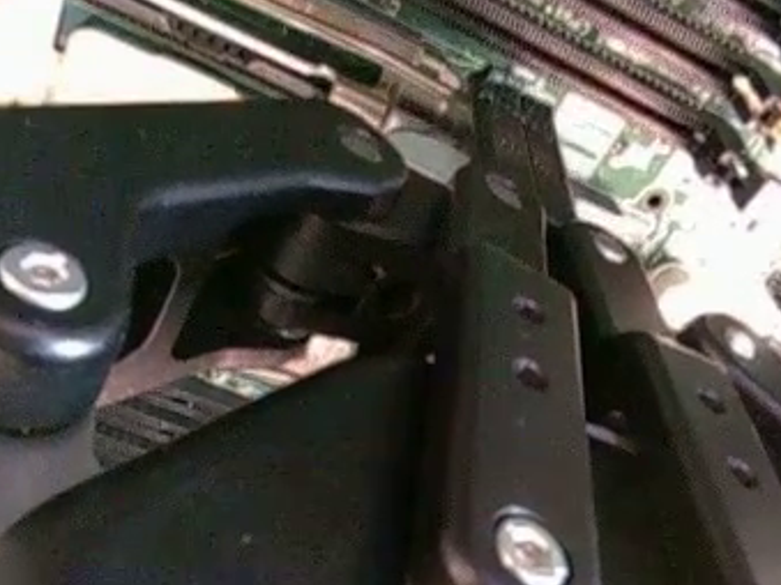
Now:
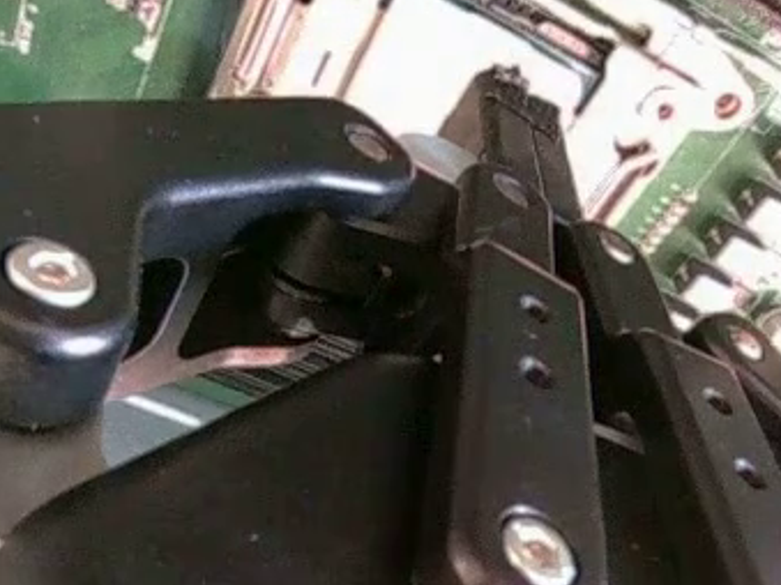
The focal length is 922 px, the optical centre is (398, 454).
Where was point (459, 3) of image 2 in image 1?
[146, 43]
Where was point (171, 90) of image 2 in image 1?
out of view
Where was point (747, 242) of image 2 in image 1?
hidden
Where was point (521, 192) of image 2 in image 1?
on the gripper
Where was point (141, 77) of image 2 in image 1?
out of view
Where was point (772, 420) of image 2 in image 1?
on the gripper
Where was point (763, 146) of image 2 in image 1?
hidden
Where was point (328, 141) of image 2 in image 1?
on the gripper
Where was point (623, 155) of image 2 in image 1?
hidden
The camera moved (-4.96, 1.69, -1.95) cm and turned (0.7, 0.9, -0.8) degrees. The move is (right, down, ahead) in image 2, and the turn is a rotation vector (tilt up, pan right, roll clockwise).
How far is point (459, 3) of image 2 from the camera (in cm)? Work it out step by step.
In image 1: (146, 43)
Lens distortion: small
Corrected for the turn = (146, 43) rotated by (-0.7, -0.9, 0.8) degrees = (137, 51)
Disparity in x = 137 - 459 = -322 px
Pixels from centre = 137 - 398 = -261 px
Depth = (focal length * move right - pixels from centre * move ahead) / disparity = (922 * (-4.96) - (-261) * (-1.95)) / (-322) = (-4573.12 - 508.95) / (-322) = -5082.07 / (-322) = 15.8 cm
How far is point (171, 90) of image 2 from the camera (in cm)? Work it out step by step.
In image 1: out of view, so can't triangulate
Depth ≈ 17.5 cm
